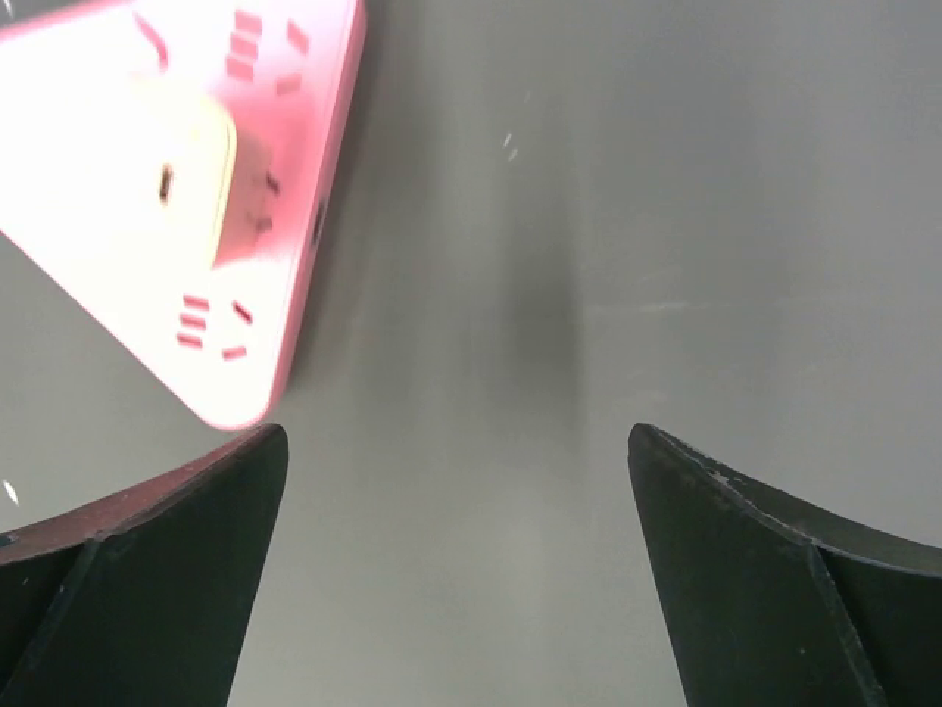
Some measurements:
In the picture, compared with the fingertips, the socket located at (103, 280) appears higher.
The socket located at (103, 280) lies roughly 12.1cm from the fingertips.
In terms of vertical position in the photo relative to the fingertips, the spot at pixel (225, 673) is further down.
